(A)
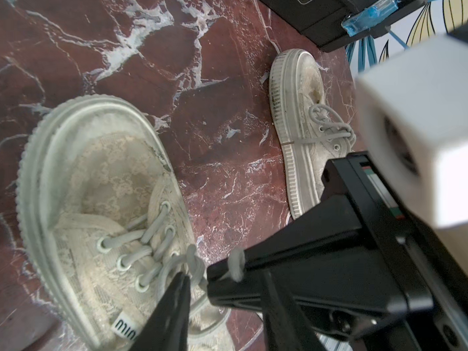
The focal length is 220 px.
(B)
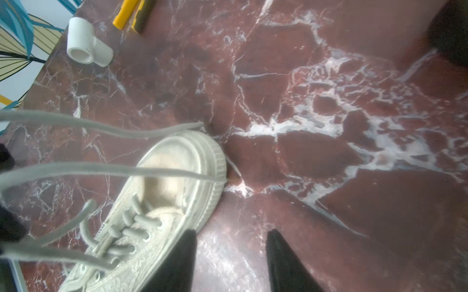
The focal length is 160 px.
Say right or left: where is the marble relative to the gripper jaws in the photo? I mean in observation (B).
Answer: right
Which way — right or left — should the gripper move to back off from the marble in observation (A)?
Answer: right
